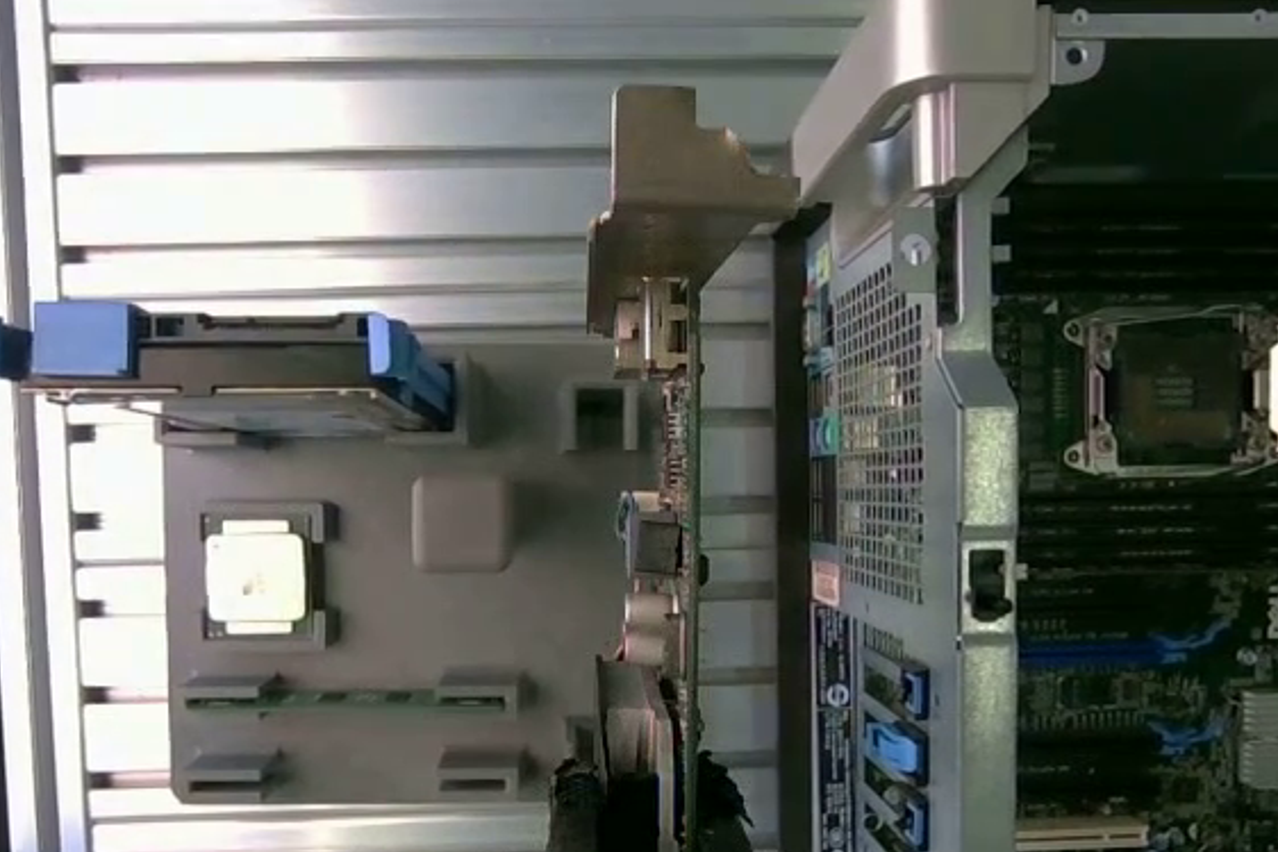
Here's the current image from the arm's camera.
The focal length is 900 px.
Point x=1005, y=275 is 0.018 m above the table.
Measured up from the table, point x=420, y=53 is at 0.000 m.
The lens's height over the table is 0.409 m.
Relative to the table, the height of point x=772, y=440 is 0.000 m.
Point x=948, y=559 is 0.159 m above the table.
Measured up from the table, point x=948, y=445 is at 0.160 m.
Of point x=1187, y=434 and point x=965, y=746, point x=1187, y=434 is lower.
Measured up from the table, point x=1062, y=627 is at 0.015 m.
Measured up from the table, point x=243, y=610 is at 0.023 m.
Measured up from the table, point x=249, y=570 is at 0.023 m.
